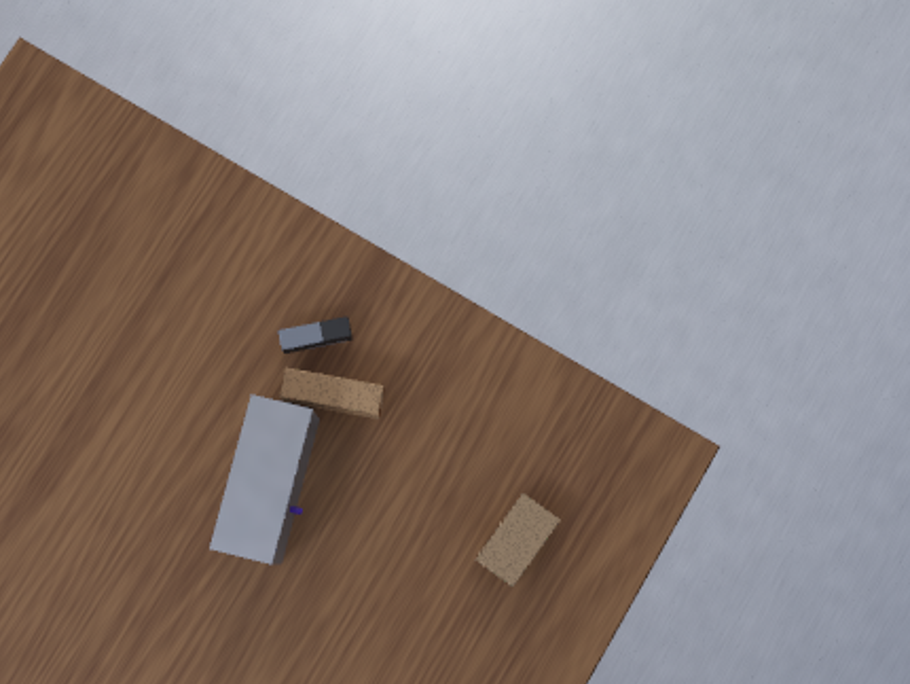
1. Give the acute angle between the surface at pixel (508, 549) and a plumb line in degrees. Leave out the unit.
90
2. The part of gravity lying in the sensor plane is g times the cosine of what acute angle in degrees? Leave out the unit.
80
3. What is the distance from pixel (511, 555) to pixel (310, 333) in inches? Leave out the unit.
9
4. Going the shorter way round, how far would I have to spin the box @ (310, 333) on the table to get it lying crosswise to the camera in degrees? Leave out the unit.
12
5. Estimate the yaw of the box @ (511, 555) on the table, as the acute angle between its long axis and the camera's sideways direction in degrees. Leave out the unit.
54
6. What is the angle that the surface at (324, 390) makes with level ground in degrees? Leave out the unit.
1
